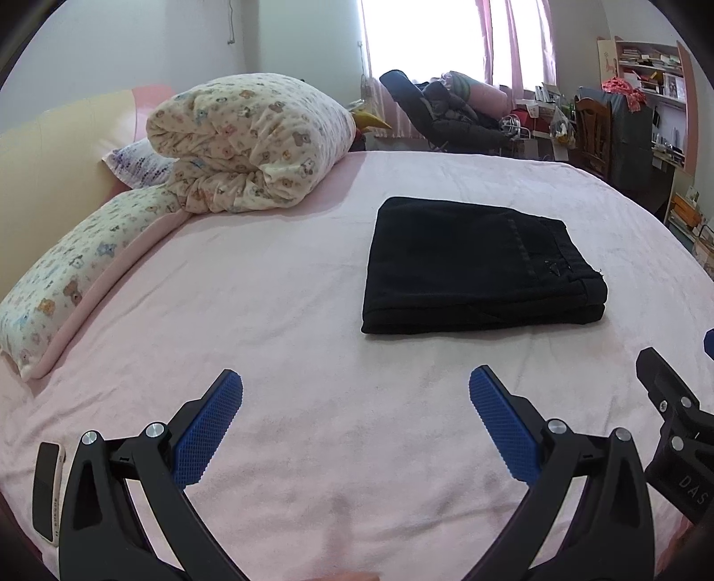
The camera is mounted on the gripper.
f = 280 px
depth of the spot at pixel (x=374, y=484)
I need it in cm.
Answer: 15.8 centimeters
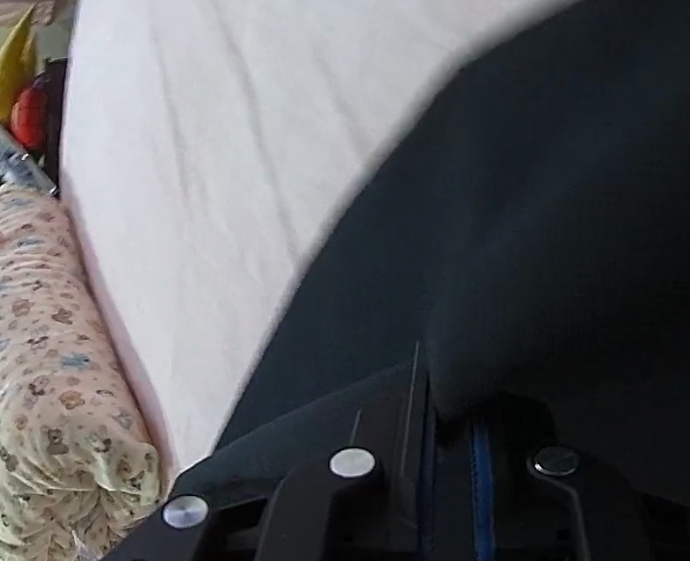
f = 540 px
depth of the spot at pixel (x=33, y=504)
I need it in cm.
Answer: 65.2 centimeters
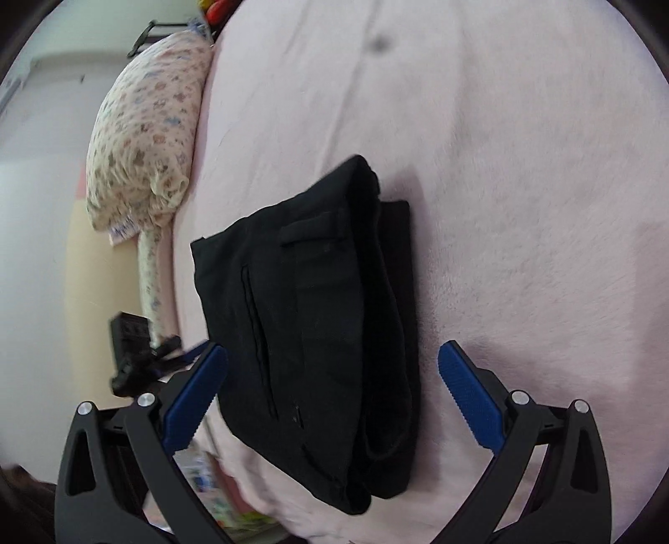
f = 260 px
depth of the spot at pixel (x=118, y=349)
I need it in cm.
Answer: 26.1 centimeters
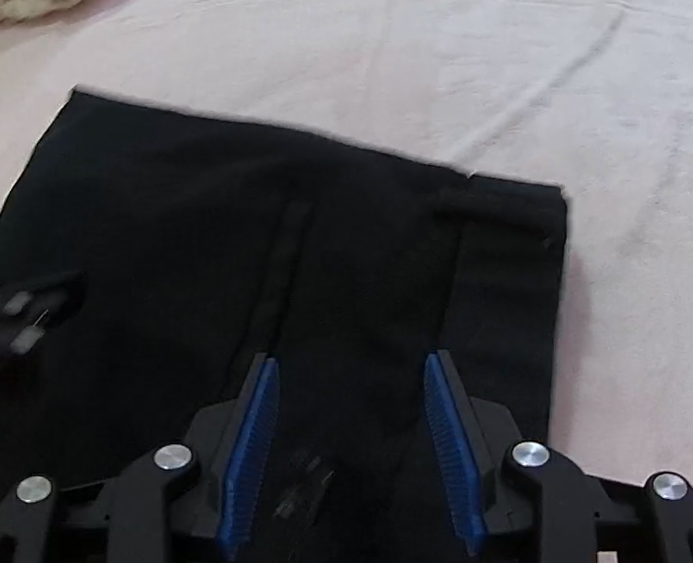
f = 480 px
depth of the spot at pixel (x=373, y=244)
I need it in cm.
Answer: 19.9 centimeters
